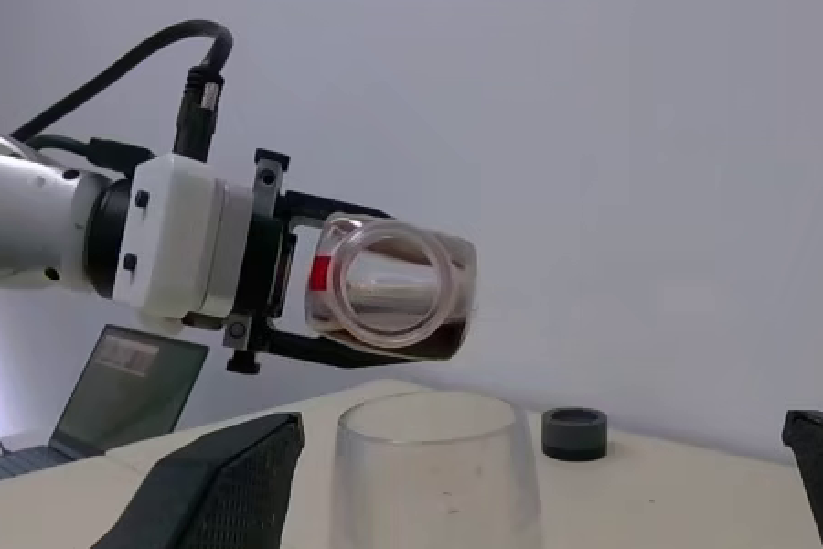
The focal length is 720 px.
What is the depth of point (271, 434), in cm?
9.0
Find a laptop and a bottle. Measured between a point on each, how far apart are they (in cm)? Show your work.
Laptop: at (138, 377), depth ≈ 93.5 cm
Bottle: at (390, 290), depth ≈ 22.1 cm
Difference across the image ≈ 41.2 cm
Depth difference = 93.5 - 22.1 = 71.4 cm
Total distance = sqrt(difference across the image^2 + depth difference^2) = sqrt(41.2^2 + 71.4^2) = 82.4 cm
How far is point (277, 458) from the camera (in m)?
0.091
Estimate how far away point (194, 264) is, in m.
0.210
